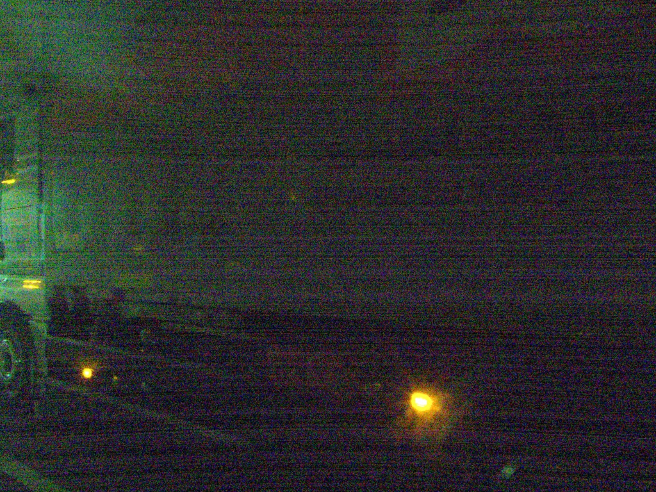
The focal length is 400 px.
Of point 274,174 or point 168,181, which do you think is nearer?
point 274,174

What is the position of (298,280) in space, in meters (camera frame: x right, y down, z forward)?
(-0.15, 0.17, 2.06)

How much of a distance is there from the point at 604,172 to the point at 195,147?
6.87 feet

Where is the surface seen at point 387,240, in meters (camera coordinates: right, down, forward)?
(0.25, -0.02, 1.71)

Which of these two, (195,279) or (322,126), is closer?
(322,126)

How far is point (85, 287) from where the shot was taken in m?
3.09

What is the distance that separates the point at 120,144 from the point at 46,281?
1.47 metres

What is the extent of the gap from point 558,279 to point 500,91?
67 cm

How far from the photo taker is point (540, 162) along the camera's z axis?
1.45 metres

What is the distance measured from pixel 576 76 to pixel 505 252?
61 cm

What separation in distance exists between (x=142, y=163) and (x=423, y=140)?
6.46 feet

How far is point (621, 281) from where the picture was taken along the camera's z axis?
1313 mm

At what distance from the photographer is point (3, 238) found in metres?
3.94

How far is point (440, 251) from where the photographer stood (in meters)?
1.58

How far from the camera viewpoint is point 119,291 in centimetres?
294

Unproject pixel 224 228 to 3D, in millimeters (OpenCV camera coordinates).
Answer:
(-600, -99, 2343)

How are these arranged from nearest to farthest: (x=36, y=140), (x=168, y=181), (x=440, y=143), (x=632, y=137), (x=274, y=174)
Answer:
(x=632, y=137)
(x=440, y=143)
(x=274, y=174)
(x=168, y=181)
(x=36, y=140)

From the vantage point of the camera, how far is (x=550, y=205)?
1466mm

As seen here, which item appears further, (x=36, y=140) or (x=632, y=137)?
(x=36, y=140)

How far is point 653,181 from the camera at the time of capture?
4.33 ft

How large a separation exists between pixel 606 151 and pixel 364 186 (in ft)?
2.85

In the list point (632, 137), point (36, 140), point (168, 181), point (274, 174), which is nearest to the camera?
point (632, 137)

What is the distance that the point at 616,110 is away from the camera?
1.33m
